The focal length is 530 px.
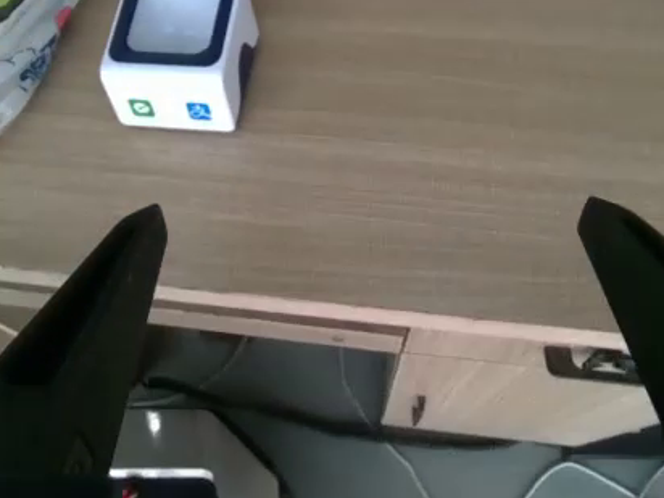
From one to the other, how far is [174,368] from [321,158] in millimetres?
753

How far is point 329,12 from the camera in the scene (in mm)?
485

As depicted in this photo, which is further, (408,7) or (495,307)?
(408,7)

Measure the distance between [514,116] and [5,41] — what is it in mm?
412

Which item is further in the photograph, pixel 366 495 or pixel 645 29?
pixel 366 495

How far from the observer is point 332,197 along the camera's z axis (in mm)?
393

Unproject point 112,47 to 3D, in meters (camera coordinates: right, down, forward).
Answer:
(-0.161, -0.148, 0.381)

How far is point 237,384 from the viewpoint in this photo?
1.012 m

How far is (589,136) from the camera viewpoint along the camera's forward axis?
1.389ft

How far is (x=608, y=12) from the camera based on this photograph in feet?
1.603

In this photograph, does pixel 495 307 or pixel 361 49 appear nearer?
pixel 495 307

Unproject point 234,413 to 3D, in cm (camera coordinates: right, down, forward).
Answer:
(-18.4, 30.9, 98.9)

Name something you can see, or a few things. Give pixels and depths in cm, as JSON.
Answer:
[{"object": "scanner", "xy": [181, 47], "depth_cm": 38.8}]

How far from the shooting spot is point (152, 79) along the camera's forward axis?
1.236 feet

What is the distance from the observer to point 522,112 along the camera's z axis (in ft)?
1.421

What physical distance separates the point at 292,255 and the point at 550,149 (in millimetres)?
222

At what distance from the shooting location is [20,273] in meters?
0.374

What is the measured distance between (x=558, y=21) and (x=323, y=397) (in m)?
0.750
